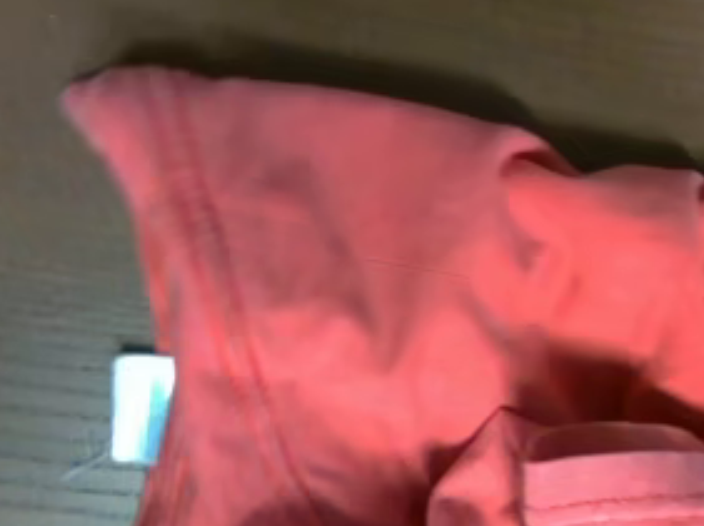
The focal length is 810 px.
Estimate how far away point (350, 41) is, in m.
0.227
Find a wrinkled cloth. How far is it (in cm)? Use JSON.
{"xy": [605, 410], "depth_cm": 25.3}
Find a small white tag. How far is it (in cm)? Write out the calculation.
Position in the image: (146, 372)
Edge pixels: (139, 464), (144, 355)
Apparent size = √((144 − 139)² + (464 − 355)²) = 109 px
True size ≈ 3.3 cm
Distance = focal length × true size / apparent size = 810 × 3.3 / 109 = 24.5 cm
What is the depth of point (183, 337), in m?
0.218
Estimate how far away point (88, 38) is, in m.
0.212
